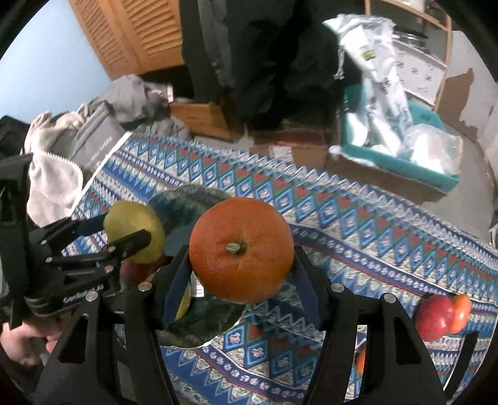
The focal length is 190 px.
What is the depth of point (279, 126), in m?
0.73
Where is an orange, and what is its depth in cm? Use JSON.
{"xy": [241, 250], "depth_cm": 9.1}
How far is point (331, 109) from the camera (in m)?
0.47
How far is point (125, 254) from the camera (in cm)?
13.8
